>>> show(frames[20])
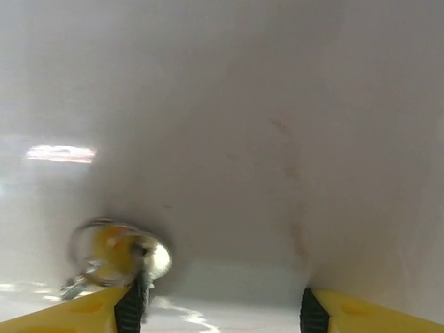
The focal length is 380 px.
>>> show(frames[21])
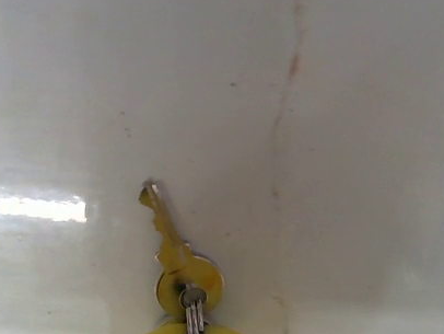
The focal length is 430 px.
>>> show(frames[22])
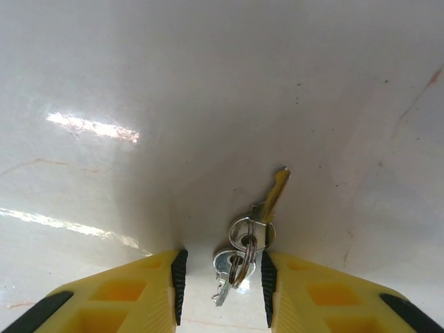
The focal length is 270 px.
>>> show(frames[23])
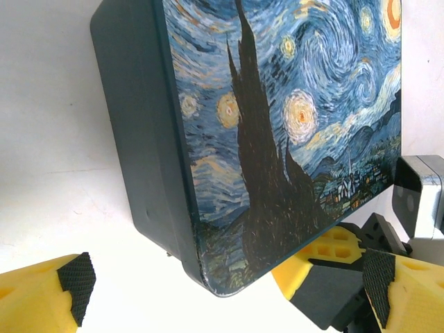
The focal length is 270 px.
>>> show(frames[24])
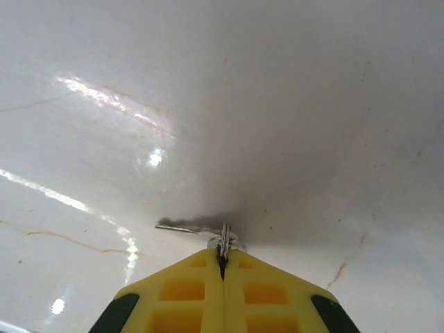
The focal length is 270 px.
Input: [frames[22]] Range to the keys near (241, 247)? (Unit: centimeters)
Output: 8.6 cm
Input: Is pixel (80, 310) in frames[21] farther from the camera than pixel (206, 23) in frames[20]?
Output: yes
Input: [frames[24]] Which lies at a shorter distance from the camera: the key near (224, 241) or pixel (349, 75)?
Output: pixel (349, 75)
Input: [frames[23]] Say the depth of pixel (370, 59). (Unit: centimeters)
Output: 14.5 cm
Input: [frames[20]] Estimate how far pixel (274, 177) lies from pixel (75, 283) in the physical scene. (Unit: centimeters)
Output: 5.7 cm
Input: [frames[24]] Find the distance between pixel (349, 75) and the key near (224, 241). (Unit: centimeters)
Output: 6.3 cm
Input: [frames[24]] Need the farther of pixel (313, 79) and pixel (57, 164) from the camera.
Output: pixel (57, 164)
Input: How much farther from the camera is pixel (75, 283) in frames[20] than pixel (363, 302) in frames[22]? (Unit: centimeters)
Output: 3.4 cm
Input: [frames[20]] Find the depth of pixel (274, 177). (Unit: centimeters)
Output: 7.8 cm
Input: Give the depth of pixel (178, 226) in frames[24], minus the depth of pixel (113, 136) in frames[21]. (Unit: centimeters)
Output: 2.3 cm
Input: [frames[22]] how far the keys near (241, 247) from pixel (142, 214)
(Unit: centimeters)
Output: 3.3 cm
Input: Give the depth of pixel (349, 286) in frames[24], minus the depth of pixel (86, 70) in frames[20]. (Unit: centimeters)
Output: 3.6 cm
